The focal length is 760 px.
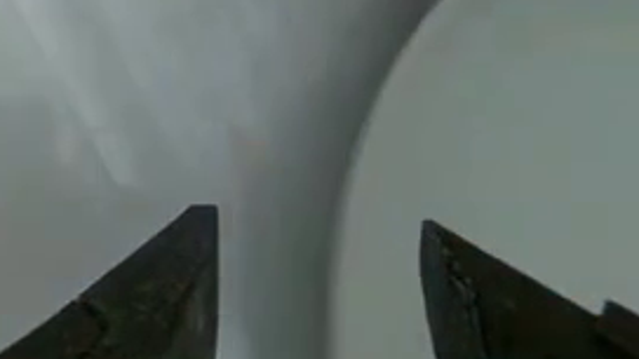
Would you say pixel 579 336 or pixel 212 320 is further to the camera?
pixel 212 320

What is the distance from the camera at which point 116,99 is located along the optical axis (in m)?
0.153

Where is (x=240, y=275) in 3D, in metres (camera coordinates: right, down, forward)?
(-0.017, 0.020, 0.166)

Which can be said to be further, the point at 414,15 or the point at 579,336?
the point at 414,15

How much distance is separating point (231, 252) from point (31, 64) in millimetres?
57

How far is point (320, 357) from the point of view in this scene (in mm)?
175

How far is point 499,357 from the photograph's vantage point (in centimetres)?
8.4

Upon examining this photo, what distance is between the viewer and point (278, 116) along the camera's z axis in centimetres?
16.8

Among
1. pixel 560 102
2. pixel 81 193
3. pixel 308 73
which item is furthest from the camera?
pixel 560 102

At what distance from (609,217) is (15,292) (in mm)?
149

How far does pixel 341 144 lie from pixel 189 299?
10.0 cm

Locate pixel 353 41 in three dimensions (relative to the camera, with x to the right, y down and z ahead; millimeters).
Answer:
(8, -32, 176)

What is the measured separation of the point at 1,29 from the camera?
0.466 feet

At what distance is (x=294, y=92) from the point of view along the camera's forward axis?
6.69 inches

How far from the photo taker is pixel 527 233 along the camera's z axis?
0.198 metres

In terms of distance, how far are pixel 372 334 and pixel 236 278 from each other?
36 mm

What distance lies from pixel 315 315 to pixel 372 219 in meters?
0.025

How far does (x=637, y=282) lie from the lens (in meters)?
0.214

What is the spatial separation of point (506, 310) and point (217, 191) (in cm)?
9.2

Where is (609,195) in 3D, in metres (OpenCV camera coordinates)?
(0.075, 0.004, 0.209)

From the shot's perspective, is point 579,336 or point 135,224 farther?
point 135,224

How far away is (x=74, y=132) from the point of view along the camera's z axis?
0.489 feet

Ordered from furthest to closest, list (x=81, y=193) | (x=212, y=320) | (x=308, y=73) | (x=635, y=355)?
(x=308, y=73), (x=81, y=193), (x=212, y=320), (x=635, y=355)
